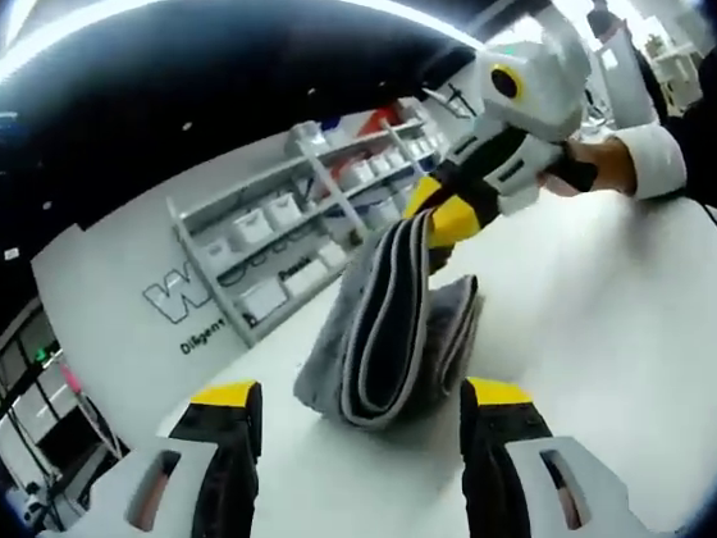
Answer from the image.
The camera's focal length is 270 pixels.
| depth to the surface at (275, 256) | 290.9 cm |
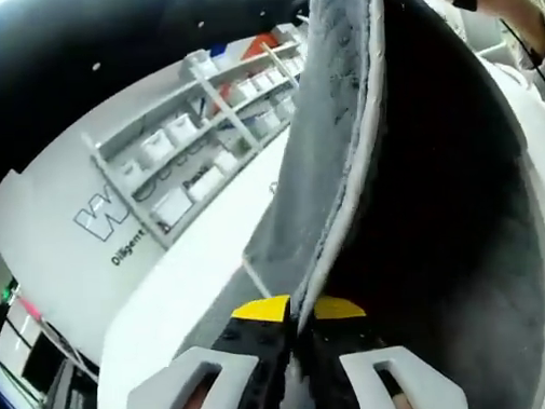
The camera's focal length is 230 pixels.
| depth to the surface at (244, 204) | 61.7 cm |
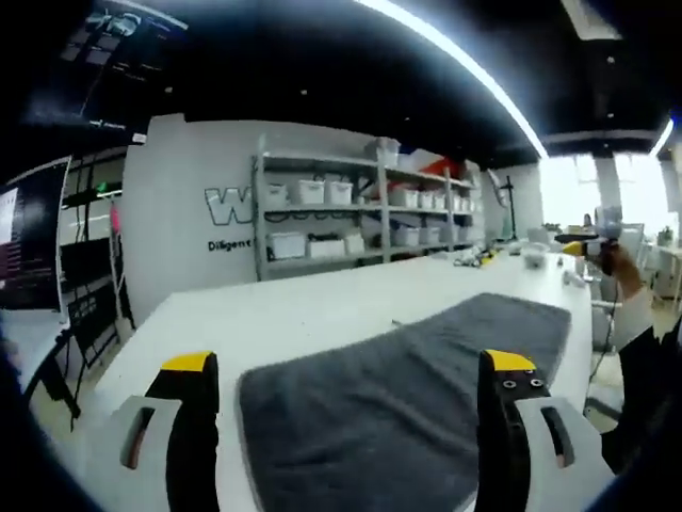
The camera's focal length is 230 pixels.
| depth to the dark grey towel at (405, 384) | 26.8 cm |
